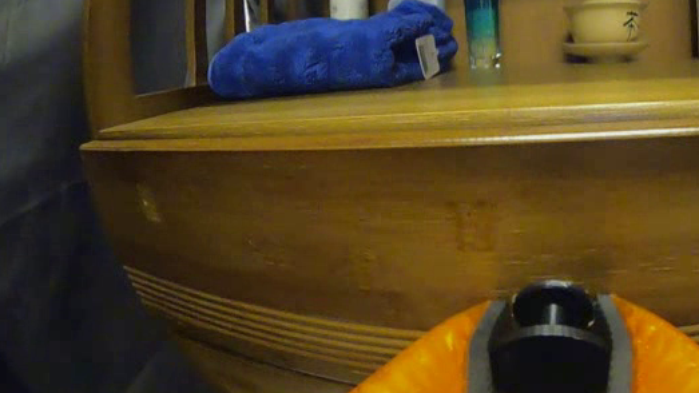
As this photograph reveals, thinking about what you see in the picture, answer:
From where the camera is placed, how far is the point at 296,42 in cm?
32.6

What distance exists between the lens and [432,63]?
37.7cm

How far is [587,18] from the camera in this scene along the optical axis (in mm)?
344

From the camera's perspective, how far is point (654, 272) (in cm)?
12.3

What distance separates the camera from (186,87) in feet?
1.20

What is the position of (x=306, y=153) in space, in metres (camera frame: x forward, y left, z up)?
(0.166, 0.017, 0.018)

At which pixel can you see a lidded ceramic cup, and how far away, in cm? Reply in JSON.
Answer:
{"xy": [604, 23], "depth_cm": 33.4}

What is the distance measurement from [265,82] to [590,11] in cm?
31.4

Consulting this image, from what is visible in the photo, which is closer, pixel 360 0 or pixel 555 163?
pixel 555 163

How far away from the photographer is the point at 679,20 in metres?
0.36

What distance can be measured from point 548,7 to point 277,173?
0.45m

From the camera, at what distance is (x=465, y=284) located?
15.7cm

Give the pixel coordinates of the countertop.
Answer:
[555, 110]

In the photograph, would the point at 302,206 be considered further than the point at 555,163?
Yes

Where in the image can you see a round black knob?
(551,340)

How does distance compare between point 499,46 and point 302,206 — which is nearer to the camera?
point 302,206

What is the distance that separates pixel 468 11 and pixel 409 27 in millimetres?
175

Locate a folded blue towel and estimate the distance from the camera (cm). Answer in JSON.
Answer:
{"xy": [334, 52], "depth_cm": 31.1}

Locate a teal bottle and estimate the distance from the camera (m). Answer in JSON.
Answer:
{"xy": [480, 7], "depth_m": 0.440}

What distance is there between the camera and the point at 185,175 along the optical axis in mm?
209

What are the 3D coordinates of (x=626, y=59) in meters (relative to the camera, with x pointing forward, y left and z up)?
(0.353, -0.270, 0.158)

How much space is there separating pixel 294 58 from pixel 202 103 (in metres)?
0.10
